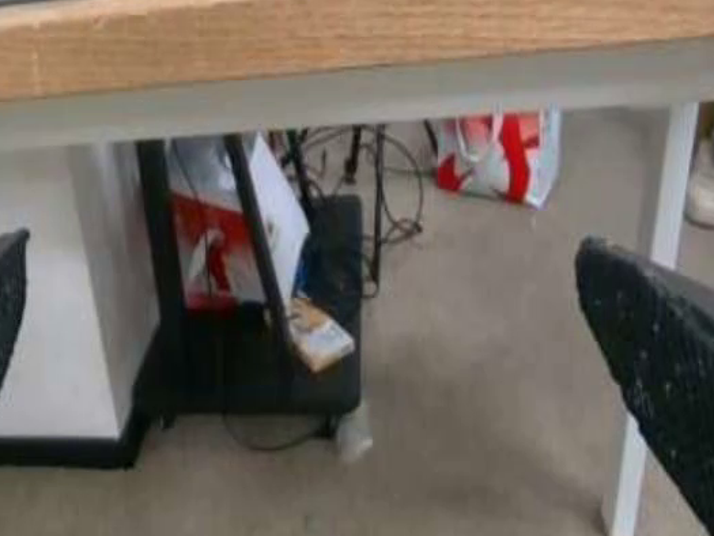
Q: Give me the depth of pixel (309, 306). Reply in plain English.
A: 136 cm from the camera.
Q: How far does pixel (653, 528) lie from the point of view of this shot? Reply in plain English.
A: The camera is 111 cm from pixel (653, 528).
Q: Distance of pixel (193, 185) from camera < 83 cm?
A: no
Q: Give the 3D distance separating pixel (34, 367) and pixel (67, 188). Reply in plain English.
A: About 30 cm, straight-line.
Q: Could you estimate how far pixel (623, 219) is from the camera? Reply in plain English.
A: Looks like 182 cm.
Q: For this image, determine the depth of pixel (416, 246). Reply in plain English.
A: Looks like 175 cm.
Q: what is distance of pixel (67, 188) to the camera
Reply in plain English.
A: That's 99 cm.
